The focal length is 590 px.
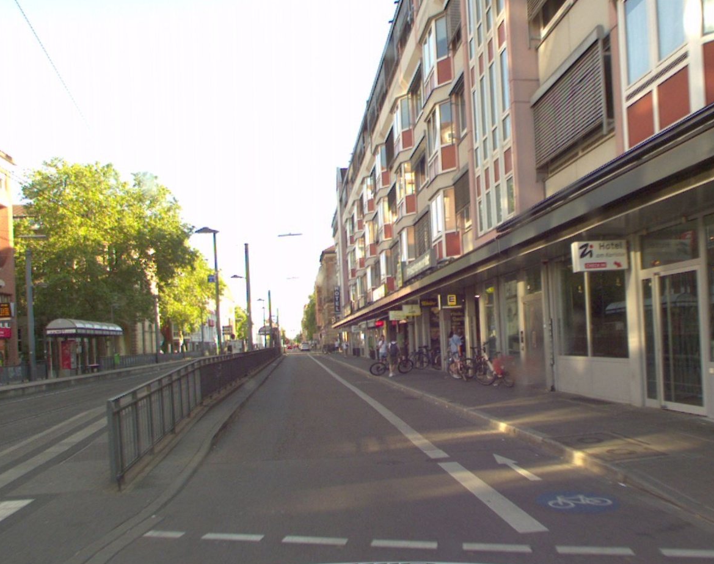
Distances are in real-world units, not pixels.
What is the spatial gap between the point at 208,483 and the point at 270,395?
11.2 m

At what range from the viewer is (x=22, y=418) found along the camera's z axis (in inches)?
590

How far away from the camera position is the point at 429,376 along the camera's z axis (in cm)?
2189

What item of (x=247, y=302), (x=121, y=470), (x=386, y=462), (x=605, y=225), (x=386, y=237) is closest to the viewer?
(x=121, y=470)

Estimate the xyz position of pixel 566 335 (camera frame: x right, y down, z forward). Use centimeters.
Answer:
(483, 124, 1336)

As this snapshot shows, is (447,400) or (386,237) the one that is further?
(386,237)

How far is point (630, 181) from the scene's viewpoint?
26.6 feet

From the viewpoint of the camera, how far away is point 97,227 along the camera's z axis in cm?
5723

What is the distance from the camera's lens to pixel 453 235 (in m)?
20.8

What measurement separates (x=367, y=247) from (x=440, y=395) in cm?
2732

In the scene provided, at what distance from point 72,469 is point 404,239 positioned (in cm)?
2261

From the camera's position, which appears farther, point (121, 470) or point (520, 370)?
point (520, 370)

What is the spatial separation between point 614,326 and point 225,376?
10.1 meters

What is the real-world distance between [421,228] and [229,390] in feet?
39.9

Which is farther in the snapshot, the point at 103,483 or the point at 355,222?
the point at 355,222

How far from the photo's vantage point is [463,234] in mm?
20152

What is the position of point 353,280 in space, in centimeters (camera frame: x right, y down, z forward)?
(-26, -1, 5451)

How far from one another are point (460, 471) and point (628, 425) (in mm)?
3193

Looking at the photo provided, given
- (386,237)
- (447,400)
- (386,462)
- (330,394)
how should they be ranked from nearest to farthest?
(386,462), (447,400), (330,394), (386,237)

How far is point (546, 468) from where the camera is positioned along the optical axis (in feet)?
22.0

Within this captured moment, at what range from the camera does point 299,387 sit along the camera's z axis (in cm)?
2075

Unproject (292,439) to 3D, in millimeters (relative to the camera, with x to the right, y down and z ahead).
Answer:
(-1048, 2546, 9558)

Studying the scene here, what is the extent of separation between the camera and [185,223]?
63267 millimetres
